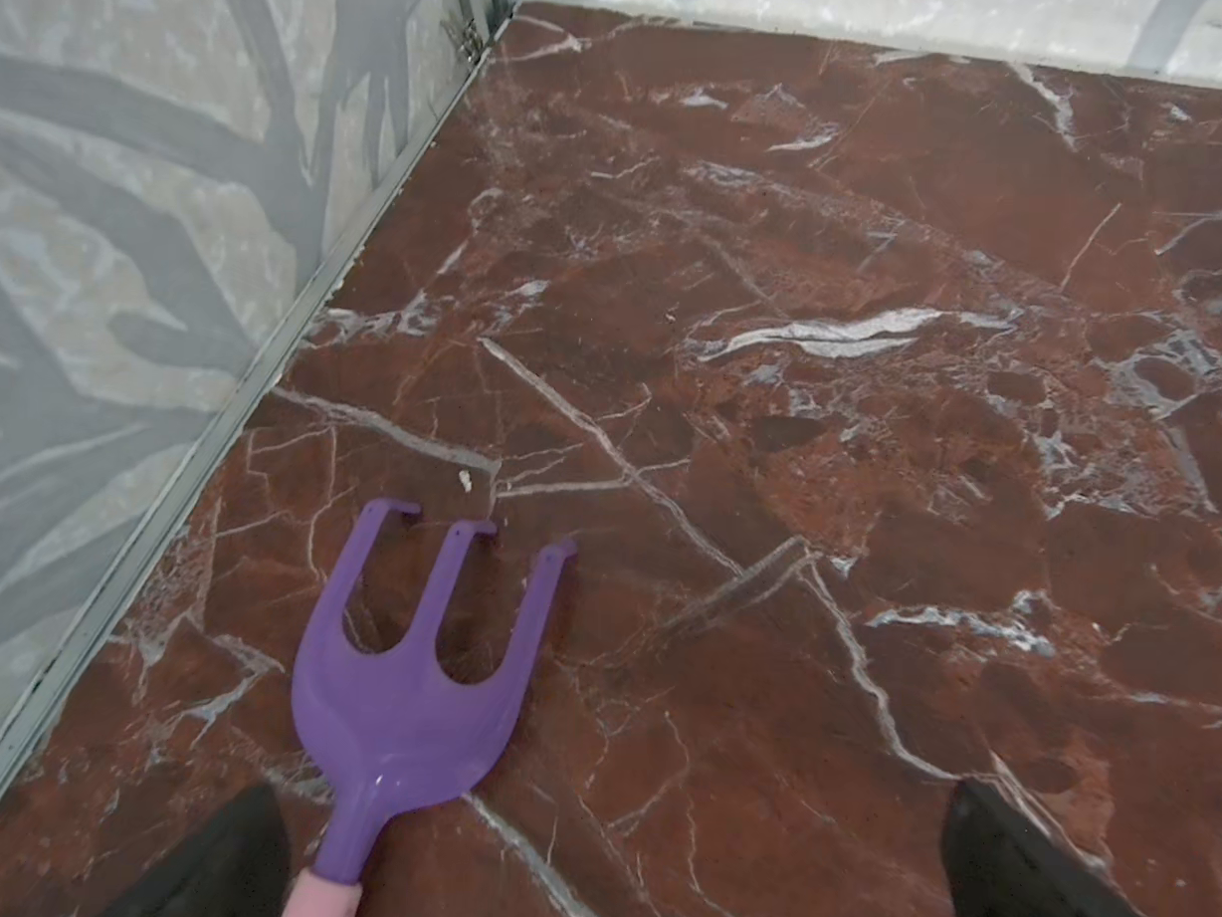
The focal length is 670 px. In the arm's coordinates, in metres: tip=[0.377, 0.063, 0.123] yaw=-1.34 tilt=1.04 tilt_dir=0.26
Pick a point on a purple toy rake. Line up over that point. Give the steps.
Purple toy rake: at (403, 704)
Where the gripper would land: (631, 866)
Error right in the picture ≈ -0.065 m
Error up in the picture ≈ 0.038 m
Picture right, in the arm's axes = (cos(yaw), sin(yaw)) = (cos(-1.34), sin(-1.34)) = (0.229, -0.973)
Picture up, in the arm's axes = (-sin(yaw), cos(yaw)) = (0.973, 0.229)
Move = error right × picture right + error up × picture up = -0.065 × (0.229, -0.973) + 0.038 × (0.973, 0.229) = (0.022, 0.072) m
Goal = tip + move = (0.377, 0.063) + (0.022, 0.072) = (0.399, 0.135) m
Length of the move = √(0.022² + 0.072²) = 0.075 m
Lined up before moving (within 0.02 m)? 0.075 ≥ 0.02, so no
